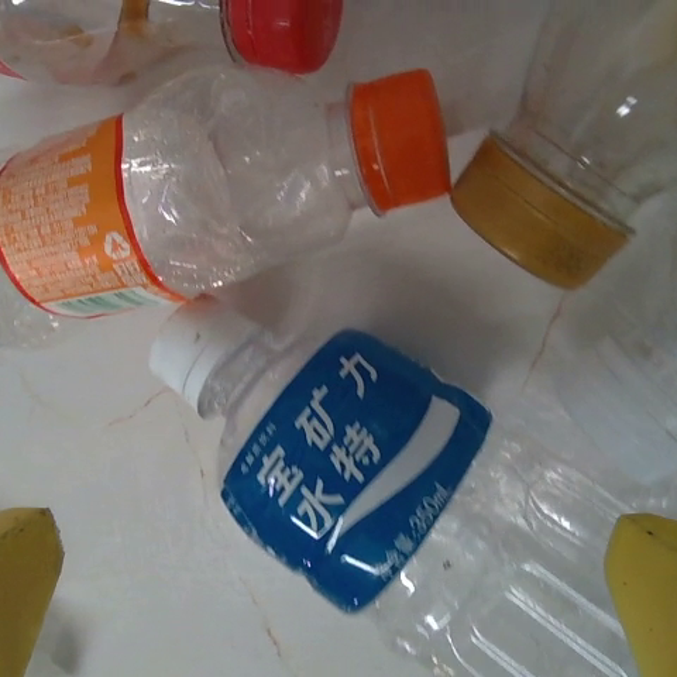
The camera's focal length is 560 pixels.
Should an alarm that triggers when the orange-labelled bottle at x=158, y=212 is left of the gripper in the camera view stay silent?
no
Looking through the camera, which side of the orange-labelled bottle at x=158, y=212 does the blue-labelled bottle at x=356, y=487 not sit on, left or right?
left
